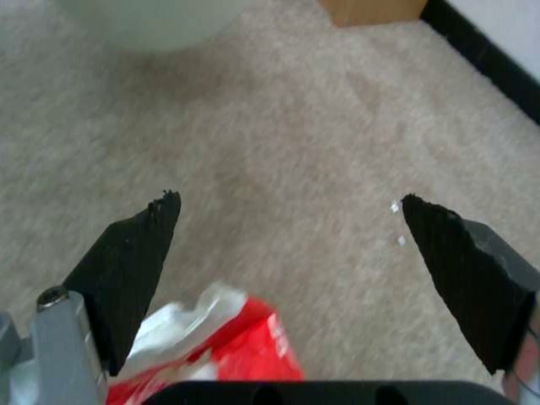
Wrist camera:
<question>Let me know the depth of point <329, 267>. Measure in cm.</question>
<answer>roughly 22.7 centimetres</answer>
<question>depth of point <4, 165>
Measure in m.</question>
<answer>roughly 0.186 metres</answer>
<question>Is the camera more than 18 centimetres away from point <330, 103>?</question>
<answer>yes</answer>
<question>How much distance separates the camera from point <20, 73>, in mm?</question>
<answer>roughly 222 millimetres</answer>
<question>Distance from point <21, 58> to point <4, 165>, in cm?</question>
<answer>roughly 8.8 centimetres</answer>
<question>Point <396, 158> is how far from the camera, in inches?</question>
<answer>roughly 12.8 inches</answer>
